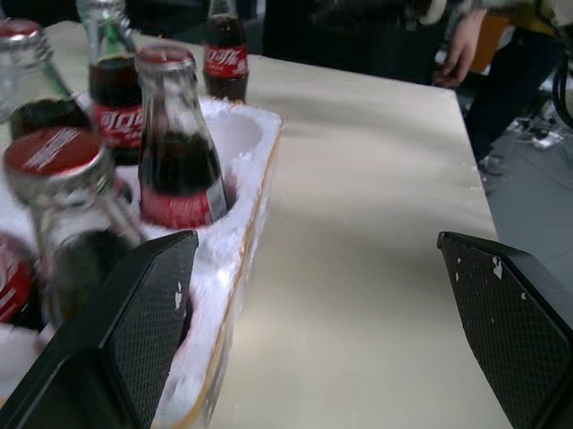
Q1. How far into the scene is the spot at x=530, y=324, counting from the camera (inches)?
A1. 2.5 inches from the camera.

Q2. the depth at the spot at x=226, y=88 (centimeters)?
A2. Around 43.1 centimeters.

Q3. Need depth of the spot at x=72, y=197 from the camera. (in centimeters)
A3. It's 10.9 centimeters away.

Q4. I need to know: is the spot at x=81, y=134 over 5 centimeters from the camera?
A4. Yes

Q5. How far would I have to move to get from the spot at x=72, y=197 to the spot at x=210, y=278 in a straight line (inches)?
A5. Straight line: 3.3 inches.

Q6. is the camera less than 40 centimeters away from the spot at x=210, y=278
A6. Yes

